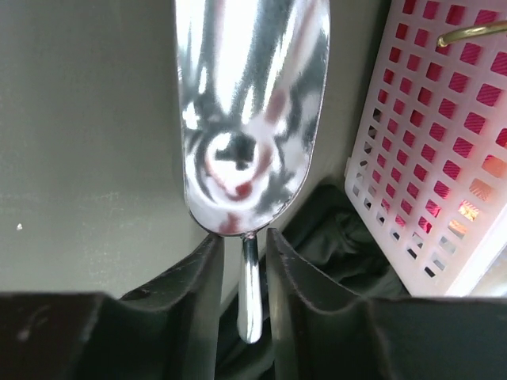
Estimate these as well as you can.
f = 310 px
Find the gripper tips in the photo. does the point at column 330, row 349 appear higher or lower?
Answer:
Lower
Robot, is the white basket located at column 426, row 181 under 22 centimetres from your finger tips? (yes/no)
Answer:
Yes
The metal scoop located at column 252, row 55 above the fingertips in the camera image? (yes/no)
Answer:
Yes
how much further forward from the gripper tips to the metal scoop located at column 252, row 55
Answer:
1.1 inches
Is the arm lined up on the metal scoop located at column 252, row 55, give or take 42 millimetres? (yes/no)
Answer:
No
